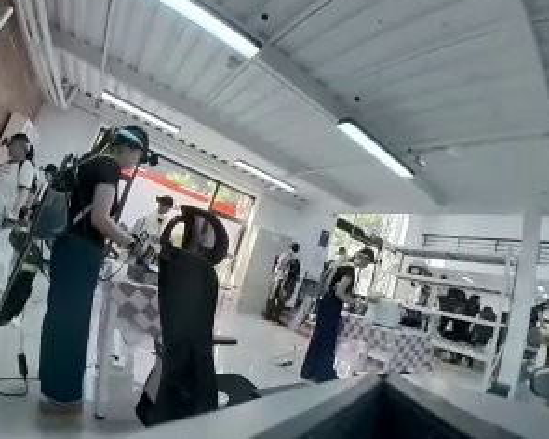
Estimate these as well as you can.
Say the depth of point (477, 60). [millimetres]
~1567 mm

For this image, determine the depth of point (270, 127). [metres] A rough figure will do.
~3.91 m

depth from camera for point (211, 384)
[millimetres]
~821 mm

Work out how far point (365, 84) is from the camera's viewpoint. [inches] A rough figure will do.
~95 in

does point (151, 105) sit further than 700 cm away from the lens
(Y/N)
N

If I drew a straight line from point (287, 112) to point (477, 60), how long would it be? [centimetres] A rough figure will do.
~222 cm

